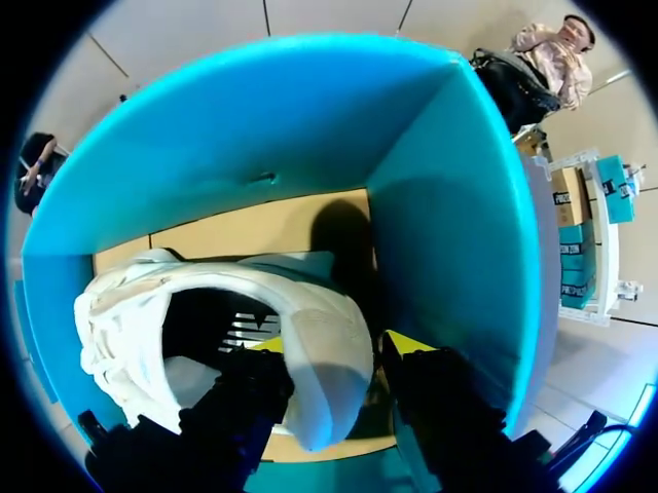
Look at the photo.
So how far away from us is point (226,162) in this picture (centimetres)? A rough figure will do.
8 cm.
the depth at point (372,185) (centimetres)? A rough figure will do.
15 cm.
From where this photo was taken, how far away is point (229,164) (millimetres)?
87 mm.
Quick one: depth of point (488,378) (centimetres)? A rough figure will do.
5 cm.
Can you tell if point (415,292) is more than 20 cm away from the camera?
Nope.
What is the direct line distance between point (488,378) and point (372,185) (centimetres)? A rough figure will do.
14 cm.
